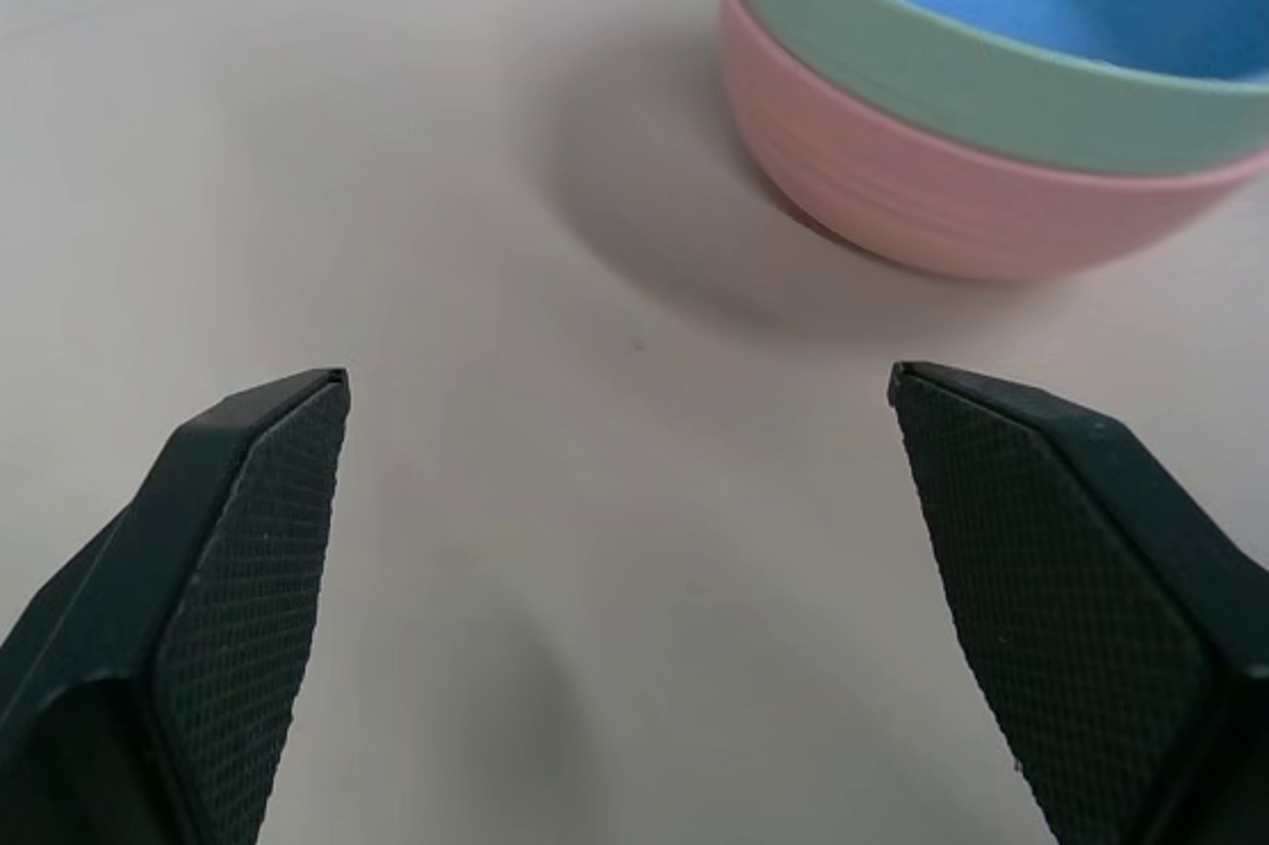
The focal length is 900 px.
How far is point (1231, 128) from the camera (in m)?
0.158
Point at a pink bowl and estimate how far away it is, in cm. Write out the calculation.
Position in the image: (937, 206)
Endpoints: (728, 79), (1166, 236)
Apparent span = √((1166 - 728)² + (236 - 79)²) = 465 px
True span ≈ 9.7 cm
Distance from the camera = focal length × true span / apparent span = 900 × 9.7 / 465 = 18.8 cm
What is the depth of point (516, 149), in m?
0.246
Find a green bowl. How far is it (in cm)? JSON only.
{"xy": [1003, 96], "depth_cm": 15.9}
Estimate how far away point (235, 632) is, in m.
0.068
